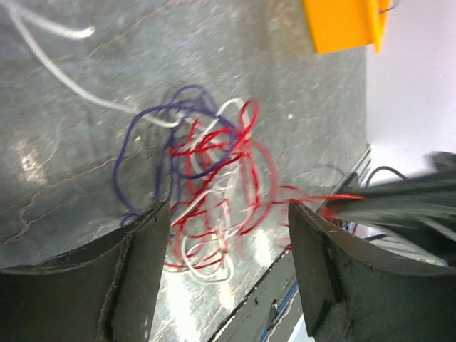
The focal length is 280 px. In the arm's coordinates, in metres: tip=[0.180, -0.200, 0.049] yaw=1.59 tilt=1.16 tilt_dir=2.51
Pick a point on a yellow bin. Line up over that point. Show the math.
Yellow bin: at (343, 24)
Going straight down, the gripper lands at: (167, 200)
Offset right in the image ≈ 0.233 m
Offset up in the image ≈ 0.184 m
Image right, in the arm's axes = (cos(yaw), sin(yaw)) = (cos(1.59), sin(1.59)) = (-0.019, 1.000)
Image up, in the arm's axes = (-sin(yaw), cos(yaw)) = (-1.000, -0.019)
Move = offset right · image right + offset up · image up = 0.233 · (-0.019, 1.000) + 0.184 · (-1.000, -0.019) = (-0.188, 0.230) m
Target = tip + move = (0.180, -0.200) + (-0.188, 0.230) = (-0.008, 0.030) m
Distance to move = √((-0.188)² + 0.230²) = 0.297 m
Lined up to begin with (within 0.02 m)? 0.297 ≥ 0.02, so no
